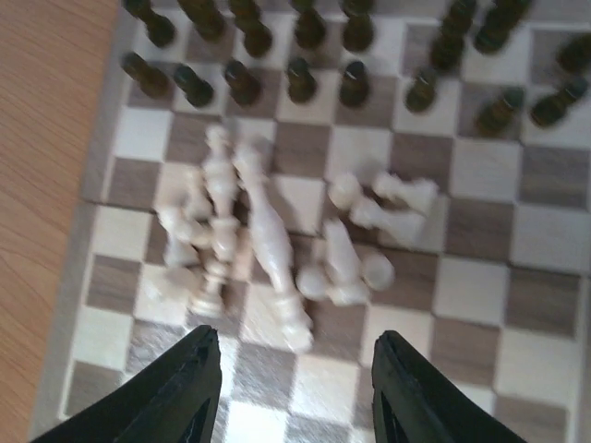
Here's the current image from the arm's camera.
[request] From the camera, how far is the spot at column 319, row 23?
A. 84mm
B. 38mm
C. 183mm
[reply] C. 183mm
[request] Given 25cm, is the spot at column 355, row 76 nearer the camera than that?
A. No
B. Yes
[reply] B. Yes
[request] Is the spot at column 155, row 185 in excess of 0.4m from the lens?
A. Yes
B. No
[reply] B. No
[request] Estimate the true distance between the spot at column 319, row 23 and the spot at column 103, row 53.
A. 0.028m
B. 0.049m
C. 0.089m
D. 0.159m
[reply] D. 0.159m
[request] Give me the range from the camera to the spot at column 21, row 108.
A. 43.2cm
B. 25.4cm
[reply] B. 25.4cm
